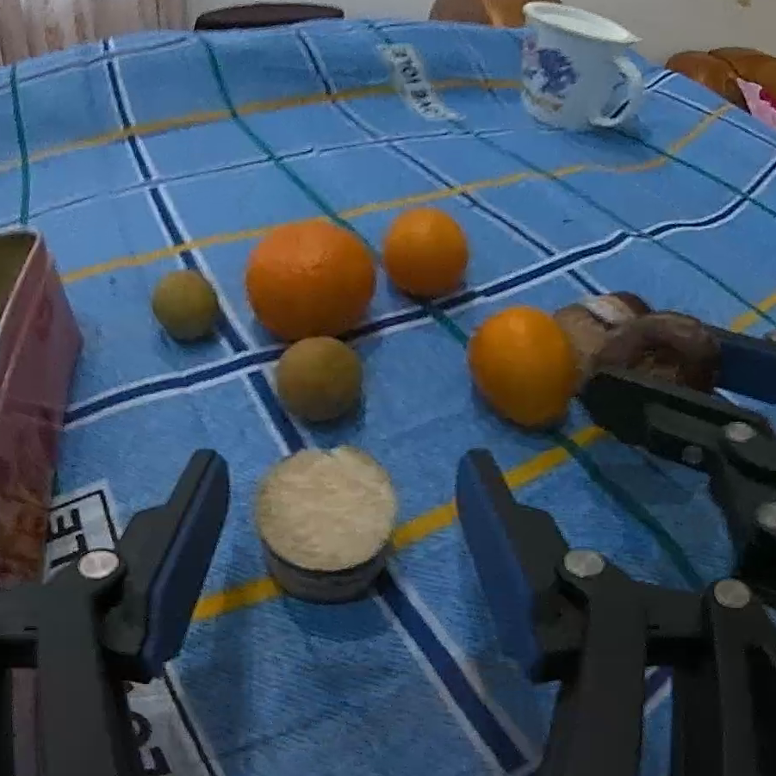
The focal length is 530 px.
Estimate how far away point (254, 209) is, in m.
0.262
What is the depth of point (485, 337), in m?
0.166
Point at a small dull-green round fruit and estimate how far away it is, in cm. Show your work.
Position in the image: (319, 371)
Endpoints: (276, 379), (361, 379)
Size in the image = 361 - 276 = 85 px
Actual size: about 2.7 cm
Distance = focal length * actual size / size in the image = 530 * 2.7 / 85 = 16.8 cm
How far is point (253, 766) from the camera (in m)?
0.087
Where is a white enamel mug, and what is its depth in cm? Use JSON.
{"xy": [578, 64], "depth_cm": 35.3}
